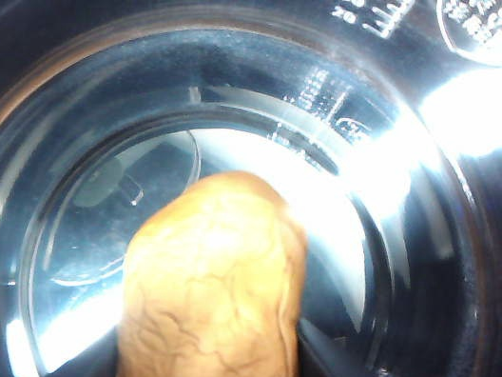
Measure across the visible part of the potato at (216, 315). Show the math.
True size ≈ 4.0 cm
Edges: (123, 310), (296, 321)
Apparent size = √((296 − 123)² + (321 − 310)²) = 173 px
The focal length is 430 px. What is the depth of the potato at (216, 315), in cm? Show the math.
Depth = focal length × true size / apparent size = 430 × 4.0 / 173 = 9.9 cm
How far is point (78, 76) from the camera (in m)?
0.148
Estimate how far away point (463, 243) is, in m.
0.135
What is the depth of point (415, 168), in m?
0.140
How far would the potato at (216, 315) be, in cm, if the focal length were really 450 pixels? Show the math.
Depth = focal length × true size / apparent size = 450 × 4.0 / 173 = 10.4 cm
